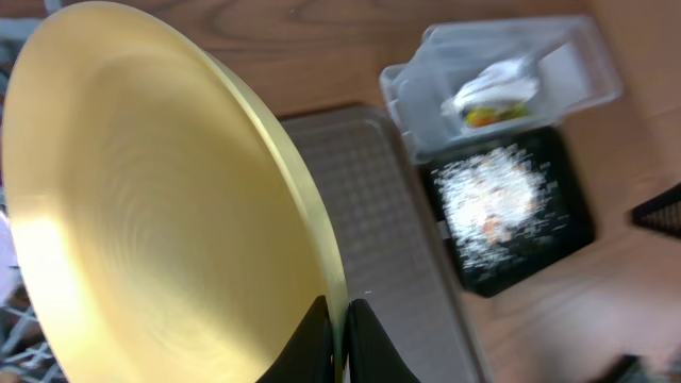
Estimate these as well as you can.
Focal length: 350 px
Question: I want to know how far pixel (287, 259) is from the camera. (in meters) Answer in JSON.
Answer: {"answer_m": 0.119}

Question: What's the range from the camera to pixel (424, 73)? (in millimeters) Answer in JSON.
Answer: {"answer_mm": 466}

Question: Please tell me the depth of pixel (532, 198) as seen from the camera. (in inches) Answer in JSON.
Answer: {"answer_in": 20.8}

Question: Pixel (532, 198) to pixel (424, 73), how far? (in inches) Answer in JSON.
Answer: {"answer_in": 10.1}

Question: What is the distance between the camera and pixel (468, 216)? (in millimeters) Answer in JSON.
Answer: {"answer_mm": 473}

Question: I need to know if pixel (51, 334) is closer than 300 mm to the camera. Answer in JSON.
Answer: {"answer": true}

